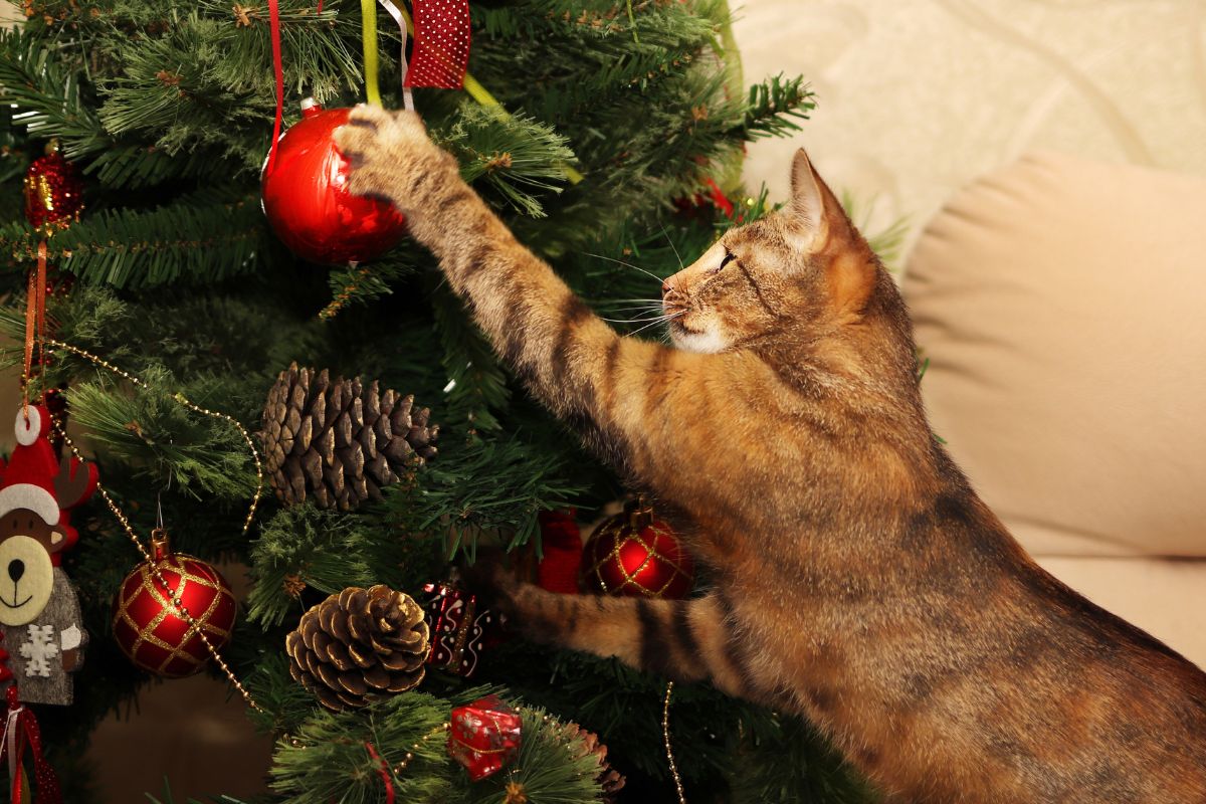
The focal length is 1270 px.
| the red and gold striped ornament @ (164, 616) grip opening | 6.2 centimetres |
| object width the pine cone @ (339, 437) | 6.5 centimetres |
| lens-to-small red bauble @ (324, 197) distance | 57.8 centimetres |
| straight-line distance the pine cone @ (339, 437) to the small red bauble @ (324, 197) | 13.0 centimetres |
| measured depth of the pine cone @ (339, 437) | 64.4 centimetres |
